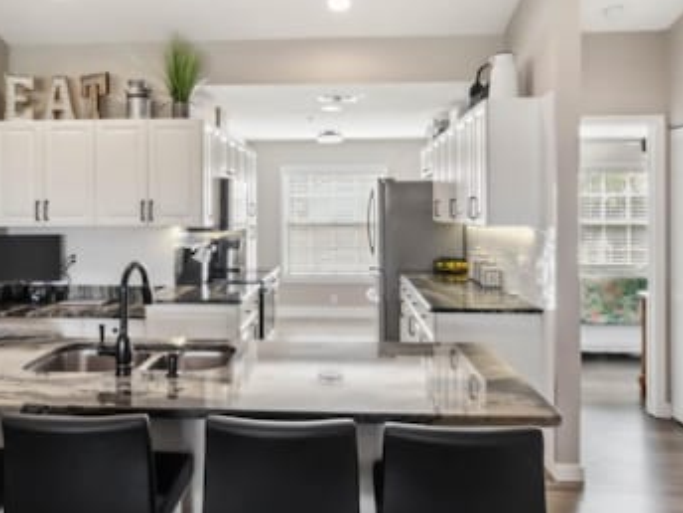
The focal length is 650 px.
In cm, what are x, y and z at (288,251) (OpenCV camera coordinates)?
(-74, -8, 899)

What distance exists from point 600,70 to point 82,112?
12.7 ft

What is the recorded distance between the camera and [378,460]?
2059 mm

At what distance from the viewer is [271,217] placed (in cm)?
887

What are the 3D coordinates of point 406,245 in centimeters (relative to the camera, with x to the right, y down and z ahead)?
(58, -11, 600)

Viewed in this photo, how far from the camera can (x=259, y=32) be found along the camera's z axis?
4828 millimetres

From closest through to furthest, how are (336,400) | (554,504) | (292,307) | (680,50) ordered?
(336,400) < (554,504) < (680,50) < (292,307)

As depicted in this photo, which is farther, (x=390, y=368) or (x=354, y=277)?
(x=354, y=277)

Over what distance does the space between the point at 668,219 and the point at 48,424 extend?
4419mm

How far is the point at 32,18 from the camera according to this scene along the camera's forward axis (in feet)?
15.1

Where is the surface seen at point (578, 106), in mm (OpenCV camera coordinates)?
(1275, -814, 3566)

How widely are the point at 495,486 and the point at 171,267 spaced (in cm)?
399

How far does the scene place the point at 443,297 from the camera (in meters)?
4.36

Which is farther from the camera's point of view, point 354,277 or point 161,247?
point 354,277

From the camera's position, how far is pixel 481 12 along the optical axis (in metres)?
4.60

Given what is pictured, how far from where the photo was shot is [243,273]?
6.29 meters

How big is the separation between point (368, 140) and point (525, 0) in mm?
4481

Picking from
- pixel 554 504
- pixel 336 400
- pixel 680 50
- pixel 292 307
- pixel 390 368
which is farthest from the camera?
pixel 292 307

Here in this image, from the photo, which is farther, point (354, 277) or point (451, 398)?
point (354, 277)

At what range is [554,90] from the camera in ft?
11.8

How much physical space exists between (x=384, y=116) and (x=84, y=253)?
320 centimetres

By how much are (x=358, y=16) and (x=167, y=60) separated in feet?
4.90

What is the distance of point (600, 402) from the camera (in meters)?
5.31
